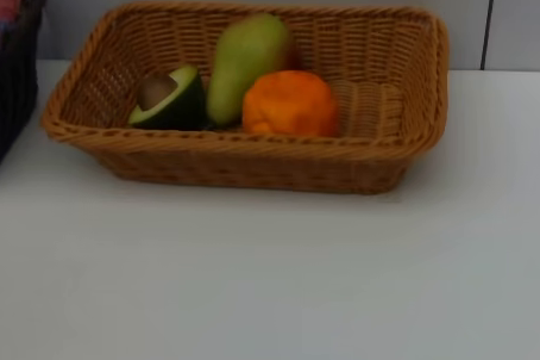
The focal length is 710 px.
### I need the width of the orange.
~72 millimeters

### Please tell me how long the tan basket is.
~293 millimeters

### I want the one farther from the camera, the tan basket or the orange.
The tan basket

